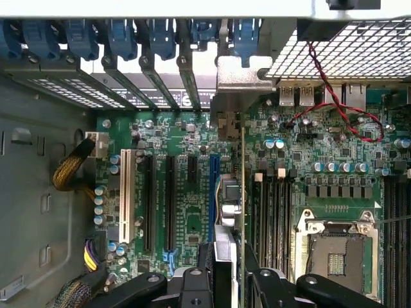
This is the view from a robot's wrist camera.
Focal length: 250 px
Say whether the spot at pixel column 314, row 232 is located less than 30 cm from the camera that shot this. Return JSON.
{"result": true}
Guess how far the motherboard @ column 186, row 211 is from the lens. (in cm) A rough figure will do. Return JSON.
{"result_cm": 24}
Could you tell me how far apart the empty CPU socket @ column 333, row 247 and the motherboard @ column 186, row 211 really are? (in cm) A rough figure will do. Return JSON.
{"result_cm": 14}
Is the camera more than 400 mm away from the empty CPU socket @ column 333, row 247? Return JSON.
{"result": false}
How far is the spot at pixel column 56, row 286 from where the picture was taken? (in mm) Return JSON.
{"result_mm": 199}
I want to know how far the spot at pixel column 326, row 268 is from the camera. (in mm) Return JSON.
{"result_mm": 235}
